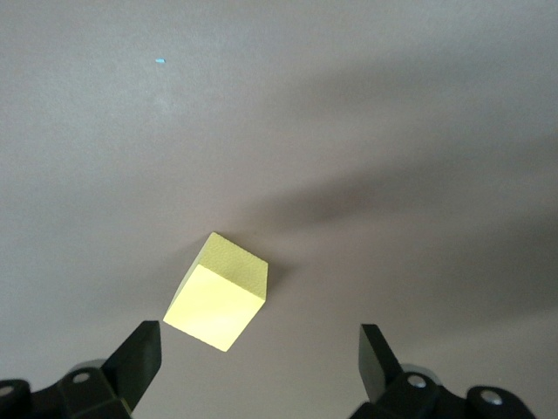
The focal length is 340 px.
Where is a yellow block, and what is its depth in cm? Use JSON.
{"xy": [220, 296], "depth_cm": 26.3}
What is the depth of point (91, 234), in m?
0.308
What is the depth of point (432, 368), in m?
0.371
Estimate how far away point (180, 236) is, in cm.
31.0
